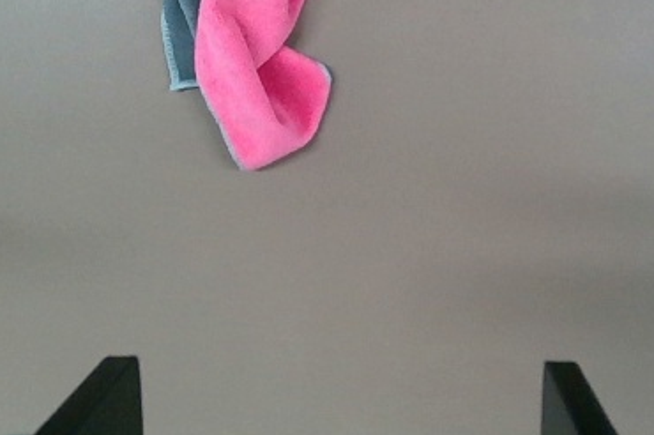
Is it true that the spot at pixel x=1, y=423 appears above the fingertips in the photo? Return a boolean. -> false
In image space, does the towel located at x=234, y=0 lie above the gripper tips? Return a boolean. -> true
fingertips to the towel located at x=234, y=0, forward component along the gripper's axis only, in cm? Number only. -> 36.3
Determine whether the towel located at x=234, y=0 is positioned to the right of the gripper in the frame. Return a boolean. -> false
